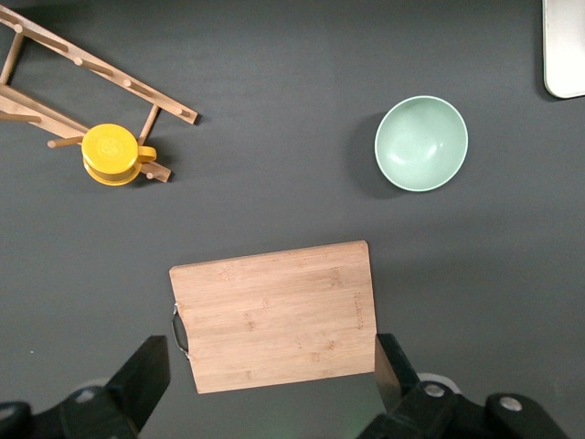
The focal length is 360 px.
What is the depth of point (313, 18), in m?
0.526
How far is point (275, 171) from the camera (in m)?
0.571
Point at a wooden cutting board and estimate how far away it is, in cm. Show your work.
Position in the image: (281, 317)
Endpoints: (186, 331), (373, 305)
Span in pixels = sqrt((373 - 186)^2 + (331 - 305)^2) = 189 px
True span ≈ 32.6 cm
Depth = focal length * true span / span in pixels = 360 * 32.6 / 189 = 62.1 cm
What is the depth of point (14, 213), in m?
0.581
